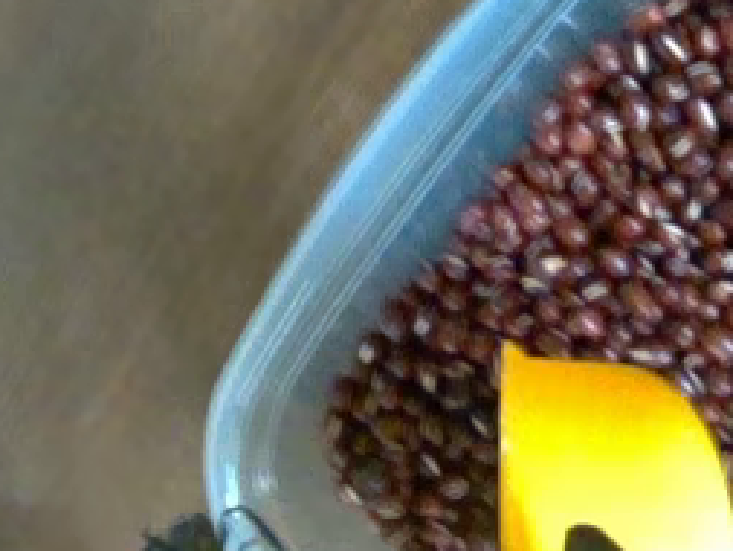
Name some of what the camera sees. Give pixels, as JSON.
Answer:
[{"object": "clear container", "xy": [317, 329]}, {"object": "yellow scoop", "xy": [615, 485]}]

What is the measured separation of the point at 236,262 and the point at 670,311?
0.127 metres

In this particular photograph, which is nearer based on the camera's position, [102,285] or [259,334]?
[259,334]

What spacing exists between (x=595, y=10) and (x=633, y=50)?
0.039ft

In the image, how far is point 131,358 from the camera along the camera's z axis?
28.6 cm

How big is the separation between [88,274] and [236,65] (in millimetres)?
82

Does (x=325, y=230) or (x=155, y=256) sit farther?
(x=155, y=256)

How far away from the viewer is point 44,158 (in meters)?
0.287

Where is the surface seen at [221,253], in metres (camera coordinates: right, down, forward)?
(-0.040, -0.006, 0.264)

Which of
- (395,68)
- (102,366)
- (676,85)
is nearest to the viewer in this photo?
(676,85)

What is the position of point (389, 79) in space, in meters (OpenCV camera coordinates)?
(0.006, -0.049, 0.233)

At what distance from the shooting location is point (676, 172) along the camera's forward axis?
16.9 cm

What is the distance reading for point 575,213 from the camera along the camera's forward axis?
7.09 inches

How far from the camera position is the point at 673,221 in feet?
0.572

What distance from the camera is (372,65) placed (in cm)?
23.4

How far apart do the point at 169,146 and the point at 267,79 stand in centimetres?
3.8

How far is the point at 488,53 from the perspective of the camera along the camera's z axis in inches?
5.98

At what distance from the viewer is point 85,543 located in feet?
1.010
